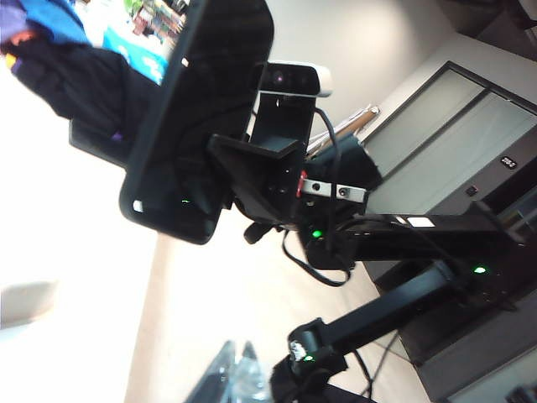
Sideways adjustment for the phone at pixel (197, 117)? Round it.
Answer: Roughly 4 cm left.
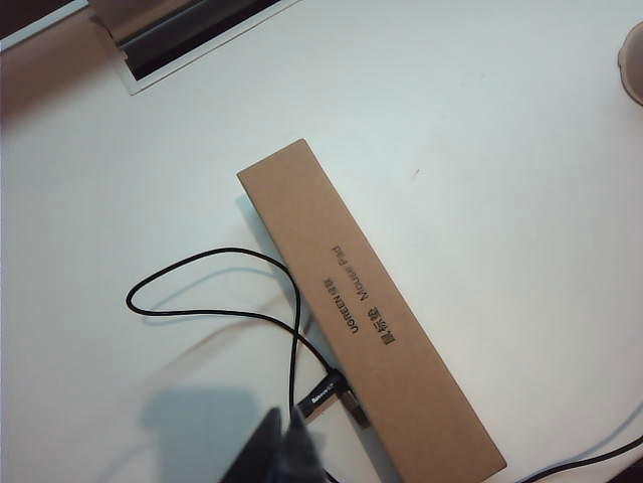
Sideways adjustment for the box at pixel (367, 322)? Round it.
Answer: Roughly 3 cm right.
